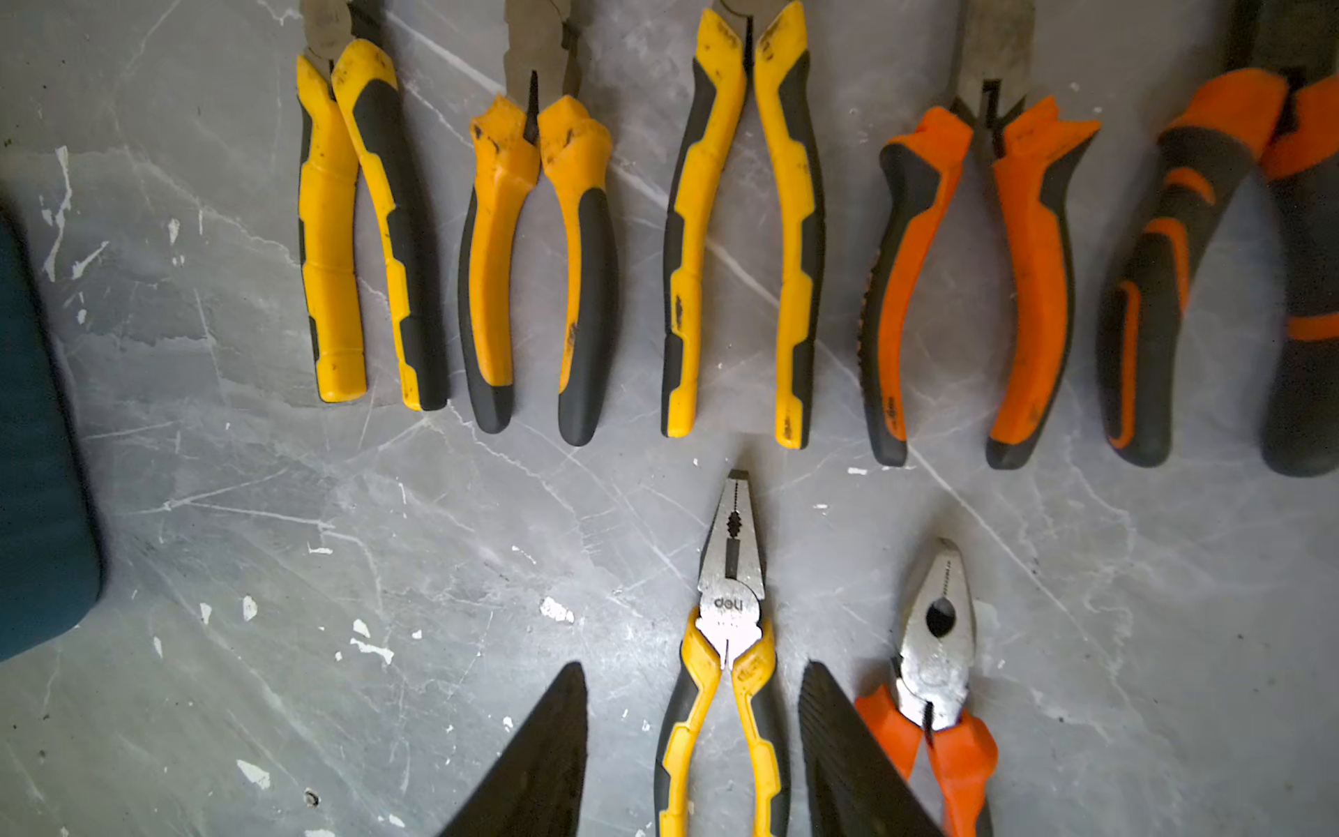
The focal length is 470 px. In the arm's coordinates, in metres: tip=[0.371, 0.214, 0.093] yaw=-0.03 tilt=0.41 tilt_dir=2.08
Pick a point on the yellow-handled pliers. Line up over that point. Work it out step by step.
Yellow-handled pliers: pixel (727, 640)
Spot straight below the gripper: (729, 553)
Offset right in the image ≈ 0.000 m
Offset up in the image ≈ -0.031 m
Image right, in the arm's axes = (cos(yaw), sin(yaw)) = (cos(-0.03), sin(-0.03)) = (1.000, -0.030)
Image up, in the arm's axes = (-sin(yaw), cos(yaw)) = (0.030, 1.000)
Move = offset right × image right + offset up × image up = 0.000 × (1.000, -0.030) + (-0.031) × (0.030, 1.000) = (-0.001, -0.031) m
New position = tip + move = (0.371, 0.214) + (-0.001, -0.031) = (0.370, 0.183) m
Distance to move = √((-0.001)² + (-0.031)²) = 0.031 m
Lined up already (within 0.02 m)? 0.031 ≥ 0.02, so no
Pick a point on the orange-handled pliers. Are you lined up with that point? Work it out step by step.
Orange-handled pliers: pixel (932, 664)
Spot straight below the gripper: (729, 553)
Offset right in the image ≈ 0.066 m
Offset up in the image ≈ -0.028 m
Image right, in the arm's axes = (cos(yaw), sin(yaw)) = (cos(-0.03), sin(-0.03)) = (1.000, -0.030)
Image up, in the arm's axes = (-sin(yaw), cos(yaw)) = (0.030, 1.000)
Move = offset right × image right + offset up × image up = 0.066 × (1.000, -0.030) + (-0.028) × (0.030, 1.000) = (0.065, -0.030) m
New position = tip + move = (0.371, 0.214) + (0.065, -0.030) = (0.436, 0.184) m
Distance to move = √(0.065² + (-0.030)²) = 0.072 m
Lined up (within 0.02 m)? 0.072 ≥ 0.02, so no
